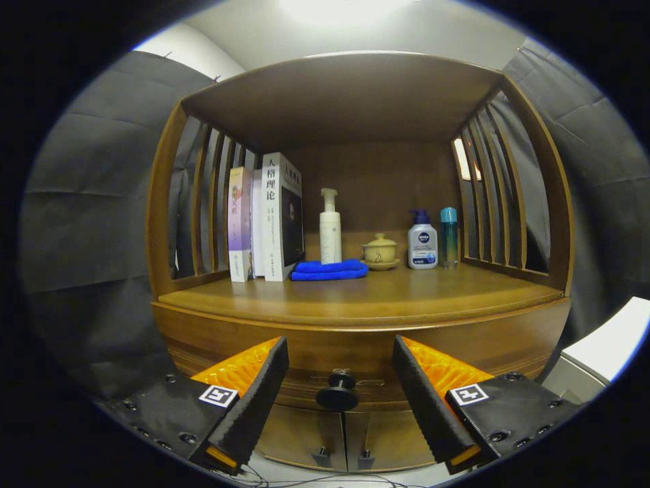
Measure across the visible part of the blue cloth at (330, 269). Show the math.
True span ≈ 13.3 cm
Edge pixels: (292, 272), (368, 268)
Span in pixels = √((368 - 292)² + (272 - 268)²) = 76 px
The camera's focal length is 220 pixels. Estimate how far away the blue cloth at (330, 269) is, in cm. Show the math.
Depth = focal length · true span / span in pixels = 220 · 13.3 / 76 = 38.5 cm
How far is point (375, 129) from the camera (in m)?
0.444
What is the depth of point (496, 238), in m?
0.350
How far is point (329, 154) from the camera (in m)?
0.533
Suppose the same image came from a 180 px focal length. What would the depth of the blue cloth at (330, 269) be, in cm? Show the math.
Depth = focal length · true span / span in pixels = 180 · 13.3 / 76 = 31.5 cm
